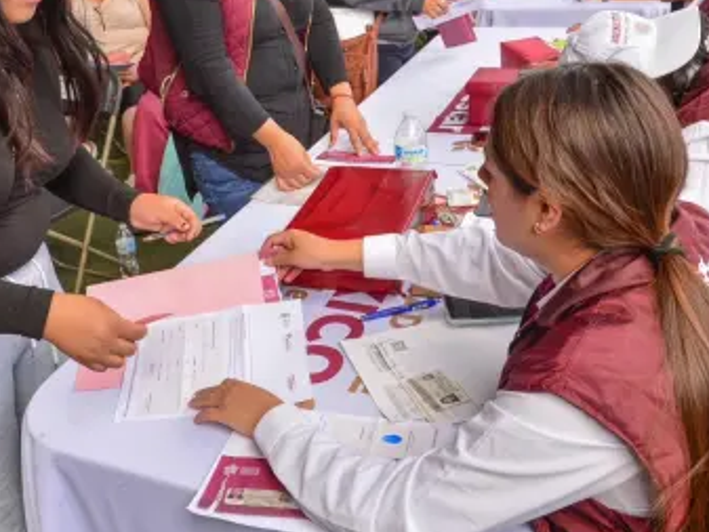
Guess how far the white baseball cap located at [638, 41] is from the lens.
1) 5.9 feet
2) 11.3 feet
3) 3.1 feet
1) 5.9 feet
